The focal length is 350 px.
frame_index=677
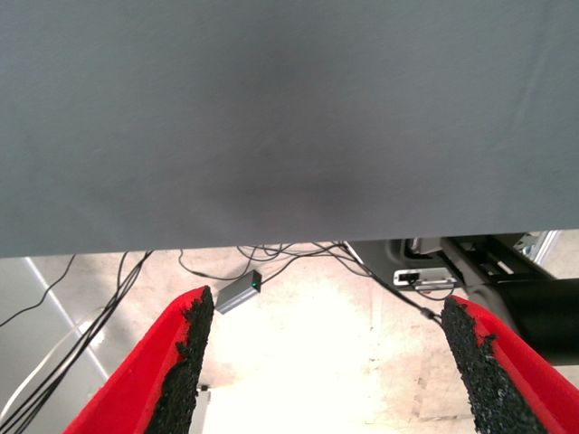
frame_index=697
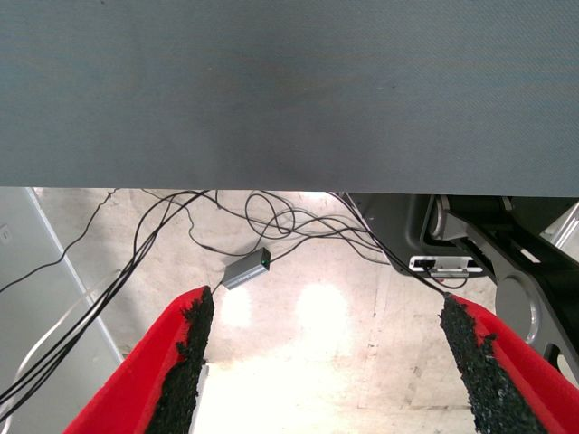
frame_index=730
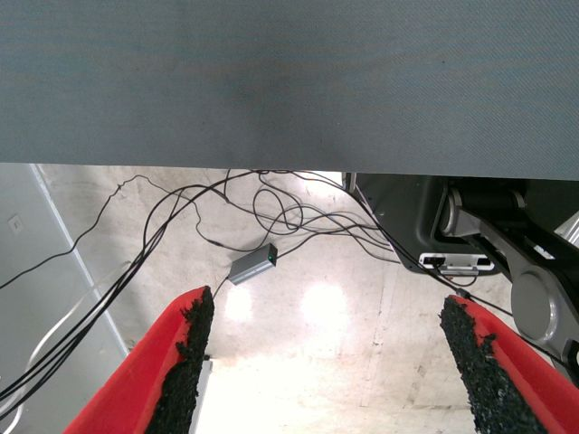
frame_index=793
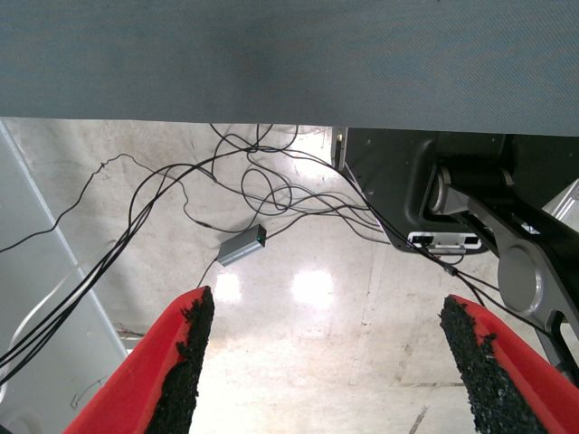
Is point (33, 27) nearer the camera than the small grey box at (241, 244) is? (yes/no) Yes.
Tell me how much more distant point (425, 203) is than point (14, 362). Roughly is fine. 23 centimeters.
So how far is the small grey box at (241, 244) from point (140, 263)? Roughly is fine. 53 centimeters.
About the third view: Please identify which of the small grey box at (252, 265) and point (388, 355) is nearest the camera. The small grey box at (252, 265).
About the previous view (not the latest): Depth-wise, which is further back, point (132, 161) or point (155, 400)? Point (132, 161).
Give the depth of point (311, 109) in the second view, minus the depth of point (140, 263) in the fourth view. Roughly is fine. -139 centimeters.
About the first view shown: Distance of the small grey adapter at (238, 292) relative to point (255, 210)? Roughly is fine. 121 centimeters.
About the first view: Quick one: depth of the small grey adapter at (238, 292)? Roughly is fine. 137 centimeters.
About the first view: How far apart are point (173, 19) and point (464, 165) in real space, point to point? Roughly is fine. 16 centimeters.
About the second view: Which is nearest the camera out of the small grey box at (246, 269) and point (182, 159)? Point (182, 159).
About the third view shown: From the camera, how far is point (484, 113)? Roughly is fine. 18 centimeters.
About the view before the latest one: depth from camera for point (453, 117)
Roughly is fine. 19 centimeters.
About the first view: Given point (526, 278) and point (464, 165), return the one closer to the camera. Point (464, 165).
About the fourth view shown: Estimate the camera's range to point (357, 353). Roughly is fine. 201 centimeters.
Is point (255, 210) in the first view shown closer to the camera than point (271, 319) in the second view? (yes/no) Yes.
